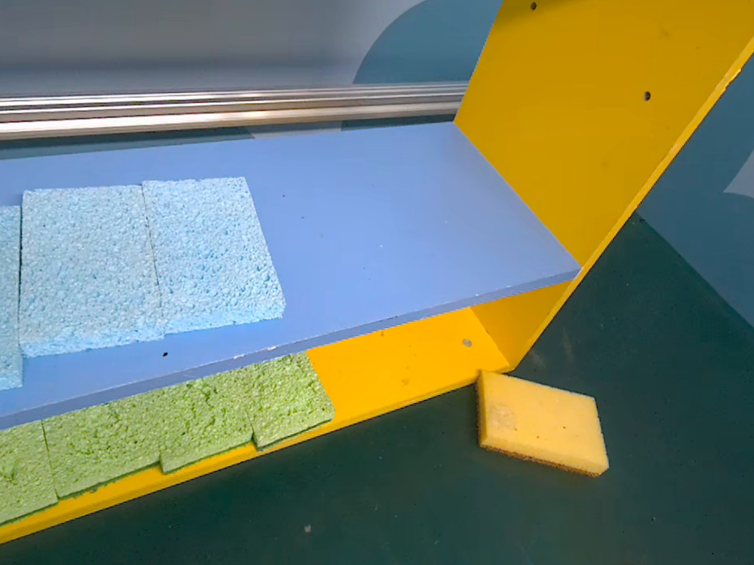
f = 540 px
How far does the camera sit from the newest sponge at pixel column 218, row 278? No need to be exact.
The camera is 13 inches from the newest sponge at pixel column 218, row 278.

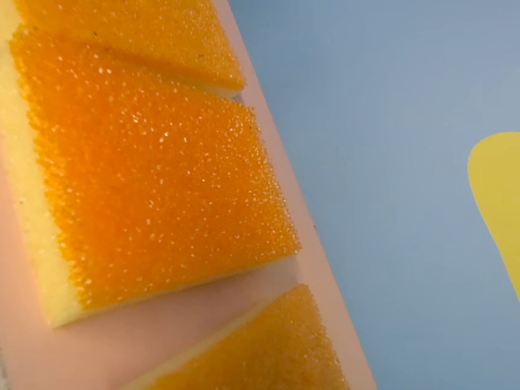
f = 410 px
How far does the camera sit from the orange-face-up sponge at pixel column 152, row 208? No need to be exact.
The camera is 5 inches from the orange-face-up sponge at pixel column 152, row 208.

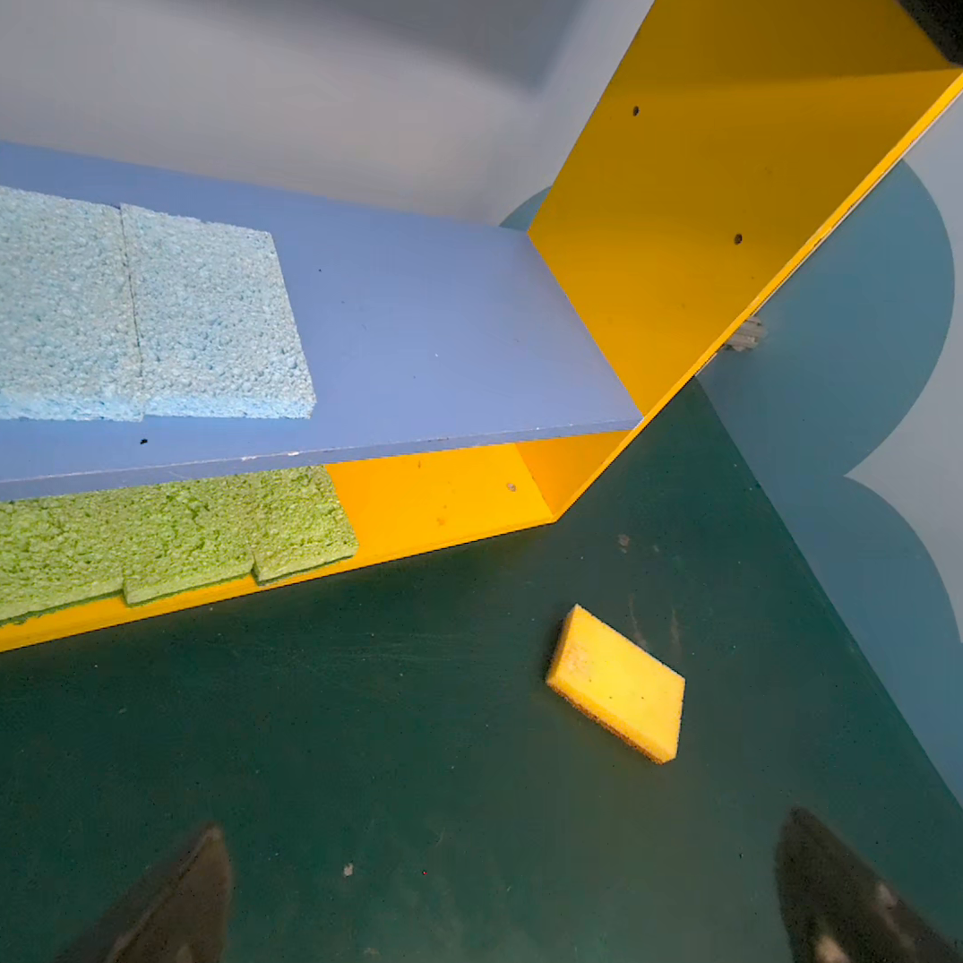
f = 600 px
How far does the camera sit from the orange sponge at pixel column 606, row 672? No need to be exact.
The camera is 19 inches from the orange sponge at pixel column 606, row 672.

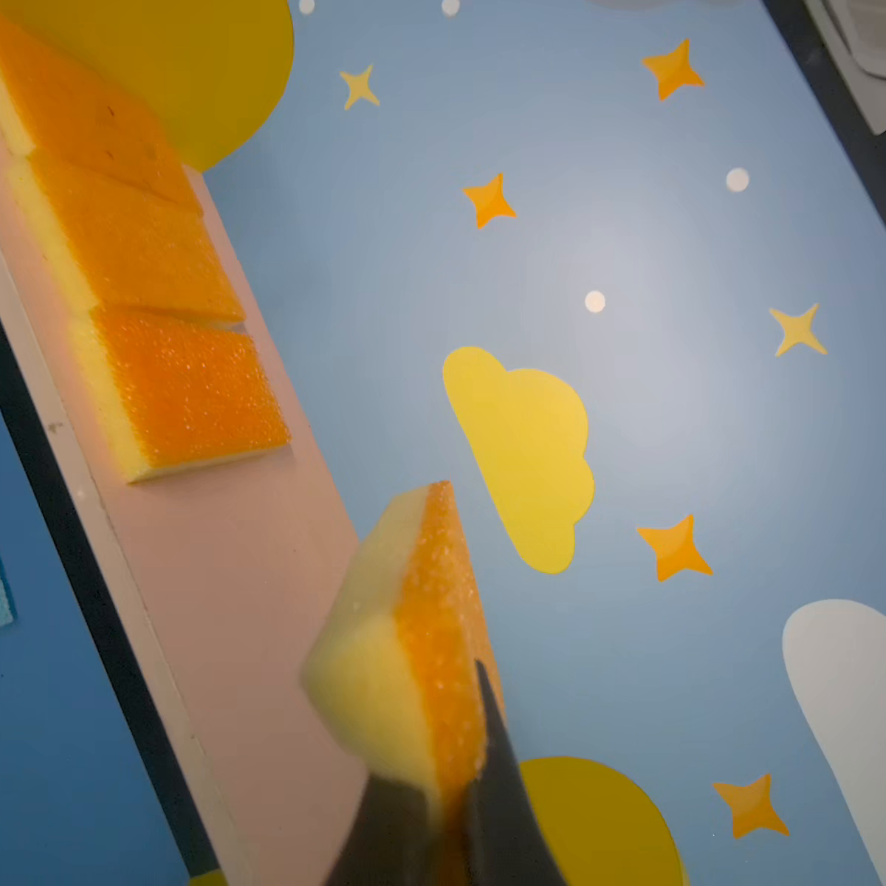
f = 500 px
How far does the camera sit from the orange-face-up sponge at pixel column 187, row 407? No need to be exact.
The camera is 9 inches from the orange-face-up sponge at pixel column 187, row 407.

